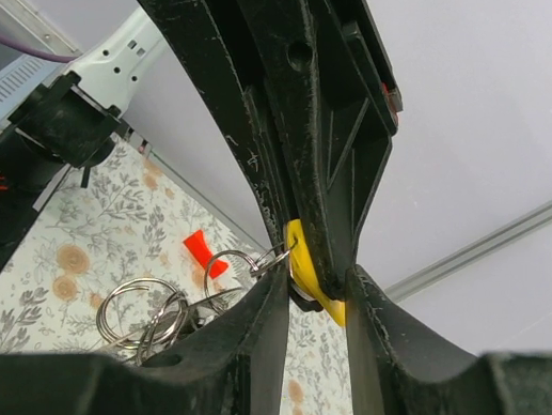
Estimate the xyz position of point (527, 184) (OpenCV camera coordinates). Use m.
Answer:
(0.513, -0.047, 0.896)

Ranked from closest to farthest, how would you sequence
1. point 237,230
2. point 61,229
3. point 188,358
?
point 188,358 < point 61,229 < point 237,230

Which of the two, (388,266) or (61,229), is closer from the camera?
(61,229)

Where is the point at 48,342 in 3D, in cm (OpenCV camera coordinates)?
(-22.2, 13.3, 46.9)

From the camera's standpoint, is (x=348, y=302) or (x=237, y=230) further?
(x=237, y=230)

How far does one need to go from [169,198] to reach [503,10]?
611 mm

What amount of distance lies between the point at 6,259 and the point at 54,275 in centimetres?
5.1

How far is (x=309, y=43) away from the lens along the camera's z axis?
0.147 meters

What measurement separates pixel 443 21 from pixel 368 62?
0.642 meters

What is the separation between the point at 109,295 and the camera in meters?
0.538

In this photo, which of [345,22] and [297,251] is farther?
[345,22]

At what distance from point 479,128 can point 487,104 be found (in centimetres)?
4.9

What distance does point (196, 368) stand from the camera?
0.071 m

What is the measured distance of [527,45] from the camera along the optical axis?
73.5 cm

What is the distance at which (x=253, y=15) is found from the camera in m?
0.148

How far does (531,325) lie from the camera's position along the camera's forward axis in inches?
32.06

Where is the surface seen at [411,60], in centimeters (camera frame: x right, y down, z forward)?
(22.8, -24.7, 76.1)

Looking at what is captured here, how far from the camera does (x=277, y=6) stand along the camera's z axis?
14.6 cm

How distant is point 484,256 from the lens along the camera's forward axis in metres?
0.981

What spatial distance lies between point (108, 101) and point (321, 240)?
393mm

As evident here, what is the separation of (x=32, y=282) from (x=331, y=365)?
1.871ft

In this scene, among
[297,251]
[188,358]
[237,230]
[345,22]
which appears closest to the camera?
[188,358]

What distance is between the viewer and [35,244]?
1.712ft
